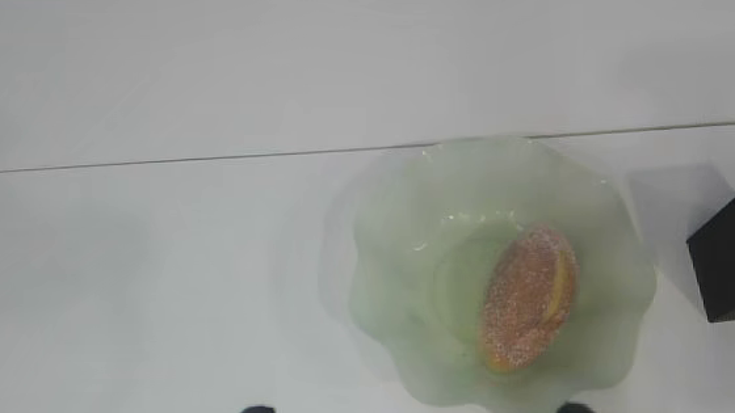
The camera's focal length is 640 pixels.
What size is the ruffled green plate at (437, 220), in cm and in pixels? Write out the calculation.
True size ≈ 21.3 cm
Edge pixels: (356, 270), (653, 287)
Apparent size = √((653 − 356)² + (287 − 270)²) = 297 px
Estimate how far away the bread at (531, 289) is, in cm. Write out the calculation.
True size ≈ 11.1 cm
Edge pixels: (502, 371), (553, 230)
Apparent size = √((553 − 502)² + (371 − 230)²) = 150 px
Distance from the camera = focal length × true size / apparent size = 640 × 11.1 / 150 = 47.4 cm
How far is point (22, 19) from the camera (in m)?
0.591
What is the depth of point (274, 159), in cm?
54.8
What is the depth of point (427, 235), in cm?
51.7
